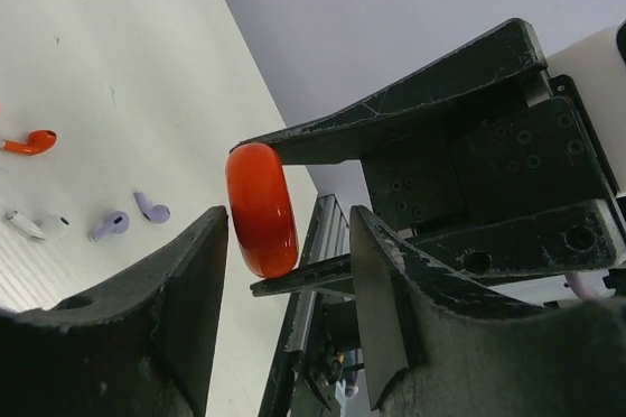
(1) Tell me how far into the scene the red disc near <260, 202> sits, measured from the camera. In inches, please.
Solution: about 5.5 in
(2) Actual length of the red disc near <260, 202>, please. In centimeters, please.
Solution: about 4.6 cm
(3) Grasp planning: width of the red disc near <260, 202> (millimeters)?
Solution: about 19 mm
